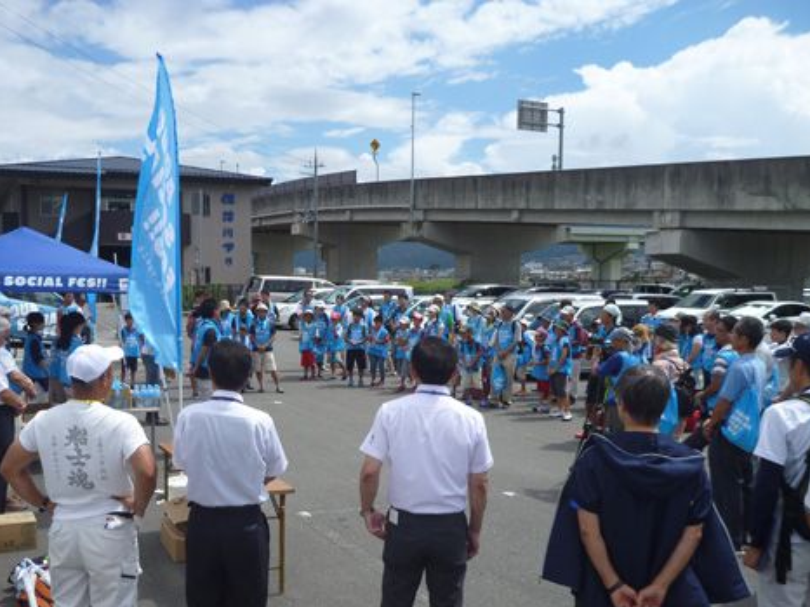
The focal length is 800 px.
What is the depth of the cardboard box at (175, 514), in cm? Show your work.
Edge pixels: (182, 497), (182, 531)
Actual size ≈ 27.2 cm
Apparent size = 531 - 497 = 34 px
Distance from the camera = focal length * actual size / apparent size = 800 * 27.2 / 34 = 640.0 cm
